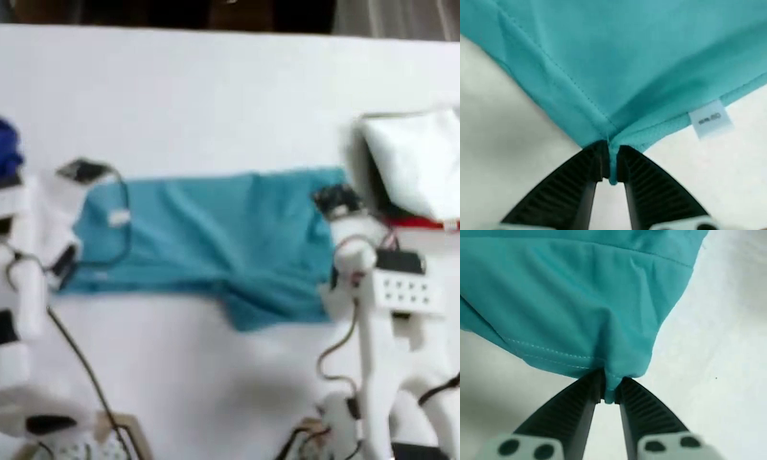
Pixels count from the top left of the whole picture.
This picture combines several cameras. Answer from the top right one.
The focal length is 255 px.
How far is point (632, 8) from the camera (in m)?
0.107
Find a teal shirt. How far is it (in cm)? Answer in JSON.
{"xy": [631, 50], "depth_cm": 11.4}
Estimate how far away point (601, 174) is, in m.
0.118
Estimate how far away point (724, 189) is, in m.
0.165
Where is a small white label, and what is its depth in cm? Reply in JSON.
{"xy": [710, 121], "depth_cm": 13.5}
